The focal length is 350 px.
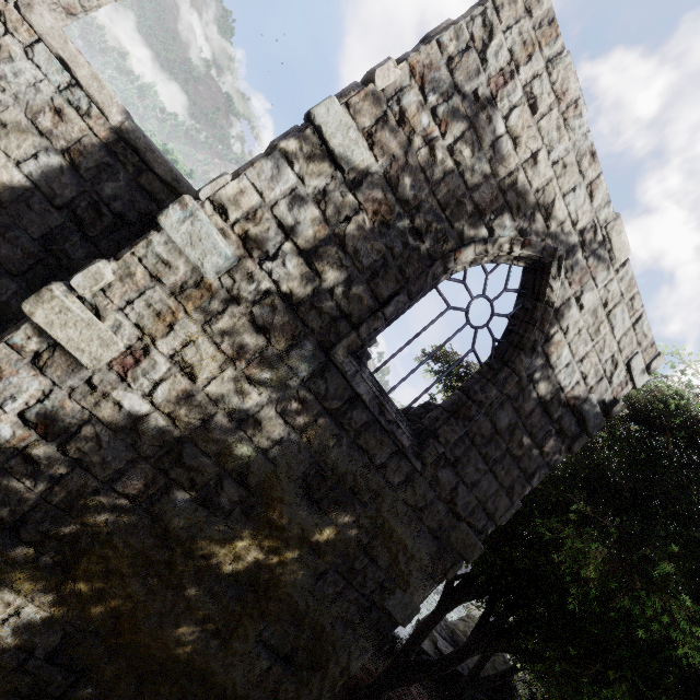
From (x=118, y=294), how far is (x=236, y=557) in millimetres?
3093

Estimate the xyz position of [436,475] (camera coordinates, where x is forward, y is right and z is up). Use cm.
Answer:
(482, 120, -172)

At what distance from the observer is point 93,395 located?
10.5ft

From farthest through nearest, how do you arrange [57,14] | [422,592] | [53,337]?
[57,14] → [422,592] → [53,337]

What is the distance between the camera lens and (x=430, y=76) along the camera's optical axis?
3.70 m

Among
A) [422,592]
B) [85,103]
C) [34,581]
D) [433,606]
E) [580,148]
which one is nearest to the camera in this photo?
[34,581]

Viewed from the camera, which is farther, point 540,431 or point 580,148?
point 540,431

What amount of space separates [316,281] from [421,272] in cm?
126

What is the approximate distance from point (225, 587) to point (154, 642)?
34.9 inches

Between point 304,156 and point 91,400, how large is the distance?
305 cm

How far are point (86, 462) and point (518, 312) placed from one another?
17.8ft

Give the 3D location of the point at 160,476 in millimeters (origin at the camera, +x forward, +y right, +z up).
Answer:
(3547, -1923, -1280)

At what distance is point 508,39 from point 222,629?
752cm

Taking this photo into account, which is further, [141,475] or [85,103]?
[85,103]

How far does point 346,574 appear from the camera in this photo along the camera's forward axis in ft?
15.1

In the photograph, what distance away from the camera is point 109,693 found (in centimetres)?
380

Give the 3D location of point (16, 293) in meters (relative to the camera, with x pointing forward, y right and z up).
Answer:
(3.87, -3.69, 0.62)

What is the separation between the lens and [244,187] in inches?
130

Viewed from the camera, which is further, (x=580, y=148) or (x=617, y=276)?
(x=617, y=276)

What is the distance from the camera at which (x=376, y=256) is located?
12.8ft

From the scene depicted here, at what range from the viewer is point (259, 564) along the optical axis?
4.12 m

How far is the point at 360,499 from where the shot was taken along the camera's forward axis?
4.45m

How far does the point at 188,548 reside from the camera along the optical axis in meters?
3.79
